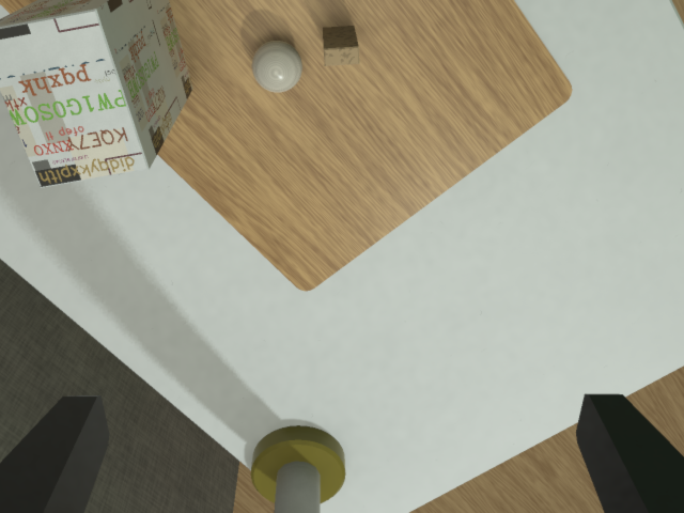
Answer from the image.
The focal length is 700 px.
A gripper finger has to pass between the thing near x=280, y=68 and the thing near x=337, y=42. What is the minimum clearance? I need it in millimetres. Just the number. 17
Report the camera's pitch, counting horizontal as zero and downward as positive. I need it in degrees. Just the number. 60
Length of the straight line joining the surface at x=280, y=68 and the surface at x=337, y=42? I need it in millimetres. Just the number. 44
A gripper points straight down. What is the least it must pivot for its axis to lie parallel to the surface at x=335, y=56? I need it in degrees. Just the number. 90
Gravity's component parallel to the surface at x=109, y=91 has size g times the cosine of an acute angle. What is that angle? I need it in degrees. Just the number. 90
